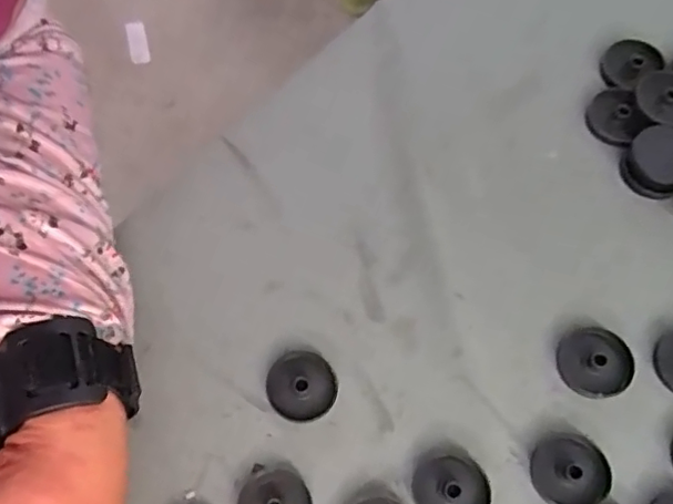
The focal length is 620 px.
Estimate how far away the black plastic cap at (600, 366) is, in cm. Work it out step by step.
Endpoints: (555, 361), (634, 361)
Physical size ≈ 3.7 cm
Size in pixels = 634 - 555 = 79 px
Depth = focal length * physical size / size in pixels = 620 * 3.7 / 79 = 29.0 cm
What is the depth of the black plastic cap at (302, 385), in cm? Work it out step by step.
Endpoints: (301, 349), (301, 422)
Physical size ≈ 3.4 cm
Size in pixels = 422 - 349 = 73 px
Depth = focal length * physical size / size in pixels = 620 * 3.4 / 73 = 28.9 cm
